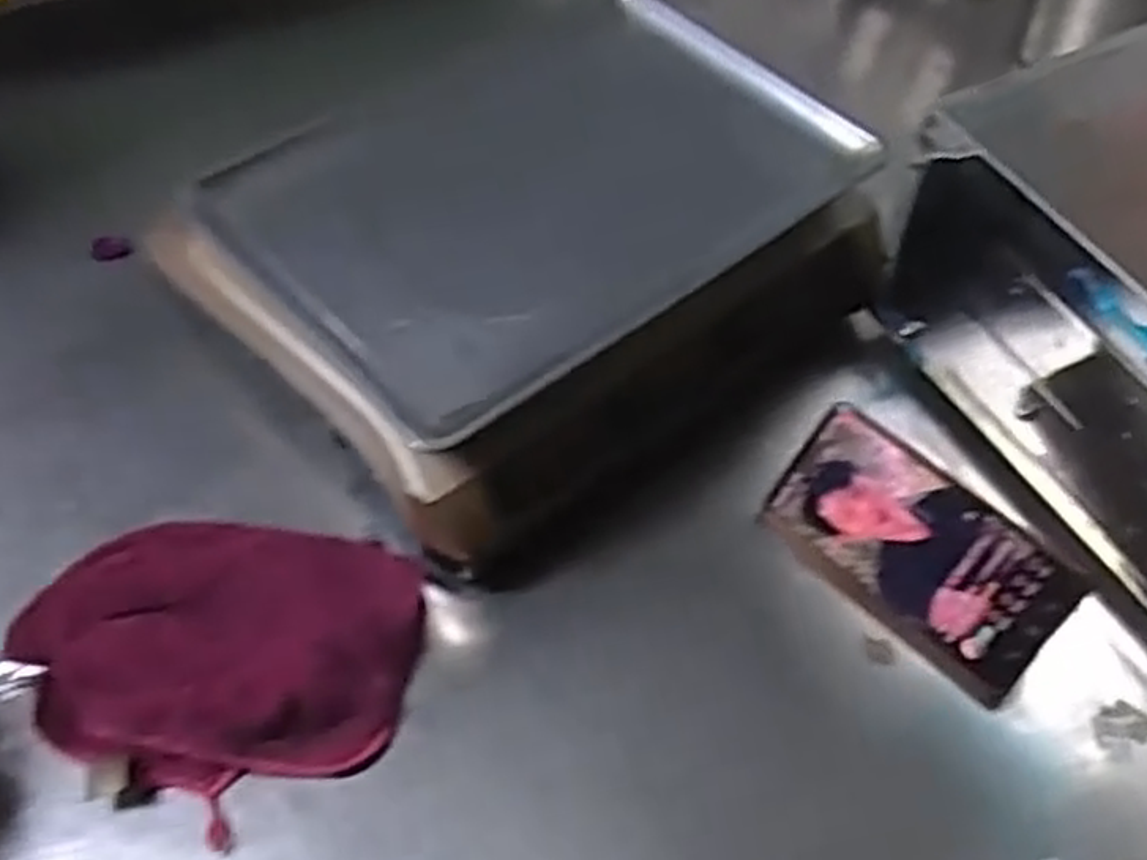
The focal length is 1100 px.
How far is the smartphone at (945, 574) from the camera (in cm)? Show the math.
Edge pixels: (795, 454), (1042, 647)
Real span parallel to the image plane: about 16.5 cm
Apparent span = sqrt((1042 - 795)^2 + (647 - 454)^2) = 313 px
Distance = focal length * real span / apparent span = 1100 * 16.5 / 313 = 58.0 cm
